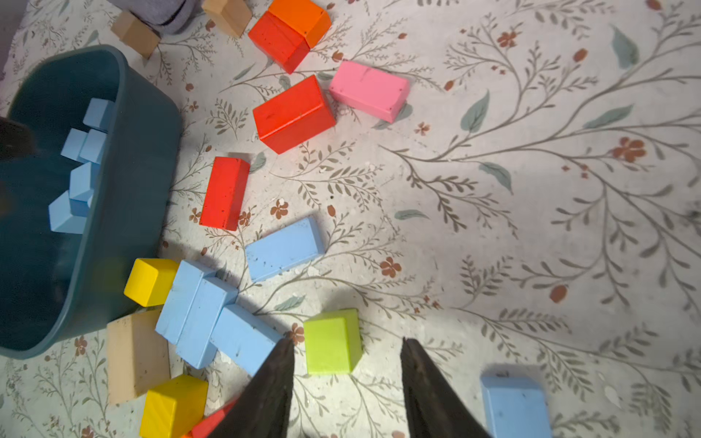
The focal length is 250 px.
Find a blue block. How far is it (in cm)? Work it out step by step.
Location: (293, 245)
Opposite edges: (248, 264), (320, 233)
Span in the image = sqrt((320 - 248)^2 + (264 - 233)^2) = 78 px
True span: about 6.3 cm
Distance from the camera = focal length * true span / span in the image = 250 * 6.3 / 78 = 20.2 cm
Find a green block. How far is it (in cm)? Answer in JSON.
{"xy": [332, 330], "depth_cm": 15.5}
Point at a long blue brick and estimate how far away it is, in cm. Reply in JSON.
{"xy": [215, 294], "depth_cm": 20.1}
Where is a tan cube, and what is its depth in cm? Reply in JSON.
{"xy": [137, 349], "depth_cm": 20.0}
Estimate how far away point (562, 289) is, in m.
0.150
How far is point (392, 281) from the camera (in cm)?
17.9
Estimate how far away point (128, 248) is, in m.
0.210
